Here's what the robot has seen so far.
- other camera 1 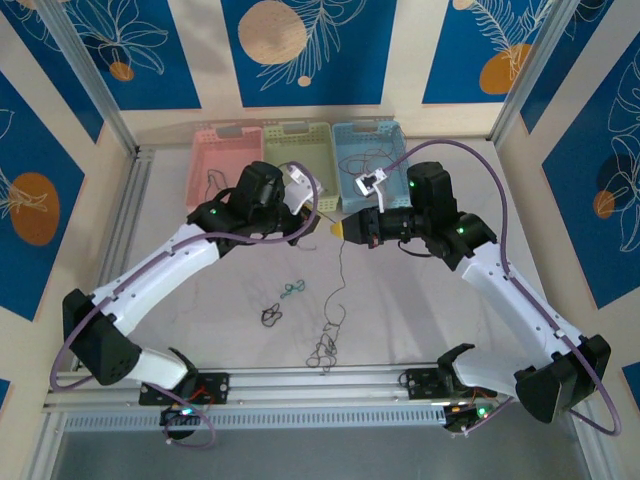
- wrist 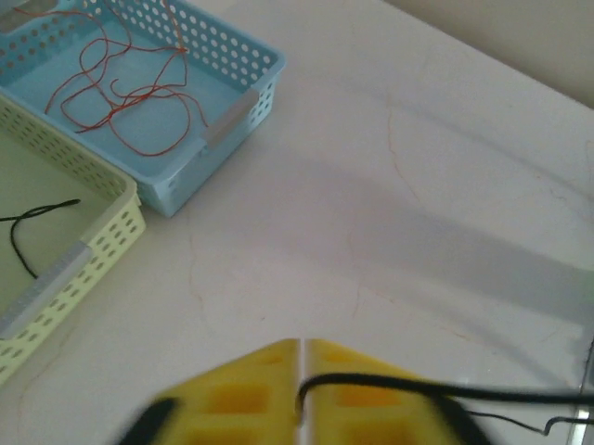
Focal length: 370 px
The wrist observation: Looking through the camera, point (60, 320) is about 31 cm away.
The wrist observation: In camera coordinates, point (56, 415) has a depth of 29 cm.
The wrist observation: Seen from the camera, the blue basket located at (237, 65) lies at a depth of 43 cm.
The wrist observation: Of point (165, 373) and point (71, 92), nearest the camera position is point (165, 373).
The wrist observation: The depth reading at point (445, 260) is 40 cm.
